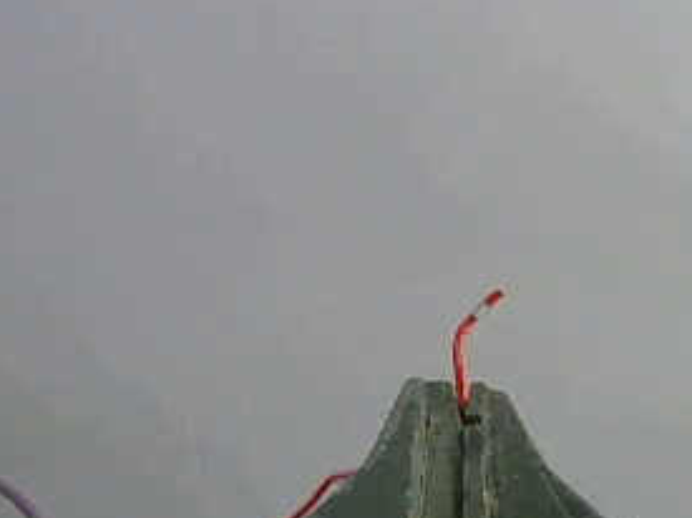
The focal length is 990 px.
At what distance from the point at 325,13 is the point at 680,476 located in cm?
44.6

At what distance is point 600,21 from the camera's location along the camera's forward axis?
26.62 inches

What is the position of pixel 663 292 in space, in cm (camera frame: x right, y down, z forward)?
(23.9, 2.5, 72.0)

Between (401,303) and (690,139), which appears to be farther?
(401,303)

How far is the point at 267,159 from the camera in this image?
2.367 feet

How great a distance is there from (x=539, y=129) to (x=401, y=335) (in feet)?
0.61

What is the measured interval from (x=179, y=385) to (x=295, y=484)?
119 millimetres

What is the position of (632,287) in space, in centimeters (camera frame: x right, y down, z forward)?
(21.6, 2.2, 72.1)

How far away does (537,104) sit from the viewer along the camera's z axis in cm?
69.4

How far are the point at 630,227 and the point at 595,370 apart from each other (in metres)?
0.12

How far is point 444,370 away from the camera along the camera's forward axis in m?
0.75

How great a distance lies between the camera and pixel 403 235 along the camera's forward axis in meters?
0.73

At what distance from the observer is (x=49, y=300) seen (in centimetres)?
76.3

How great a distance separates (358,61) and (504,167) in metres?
0.13

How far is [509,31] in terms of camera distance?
68.3 centimetres

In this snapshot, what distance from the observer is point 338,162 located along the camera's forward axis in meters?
0.72

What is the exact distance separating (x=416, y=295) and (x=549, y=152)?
14.5 cm

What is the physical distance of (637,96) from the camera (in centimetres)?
68.6

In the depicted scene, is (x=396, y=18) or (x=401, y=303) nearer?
(x=396, y=18)

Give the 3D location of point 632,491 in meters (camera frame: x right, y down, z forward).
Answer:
(0.229, 0.186, 0.763)
